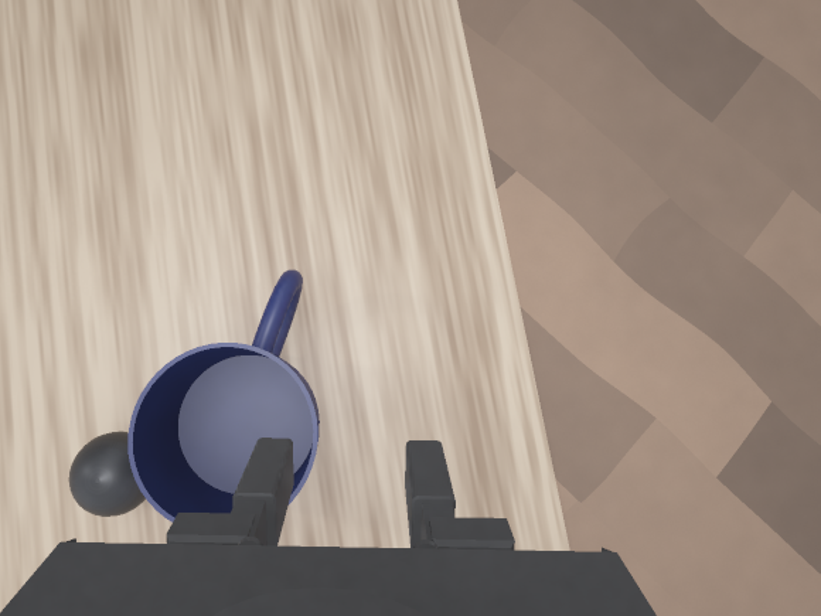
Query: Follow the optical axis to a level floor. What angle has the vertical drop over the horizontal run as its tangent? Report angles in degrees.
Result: 79
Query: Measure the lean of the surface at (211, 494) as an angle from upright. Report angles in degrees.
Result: 2
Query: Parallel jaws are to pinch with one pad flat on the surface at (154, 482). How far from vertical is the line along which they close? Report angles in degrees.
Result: 90
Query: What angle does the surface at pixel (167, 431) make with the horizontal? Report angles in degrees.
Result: 88
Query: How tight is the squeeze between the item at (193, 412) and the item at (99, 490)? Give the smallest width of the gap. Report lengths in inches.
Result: 0.2
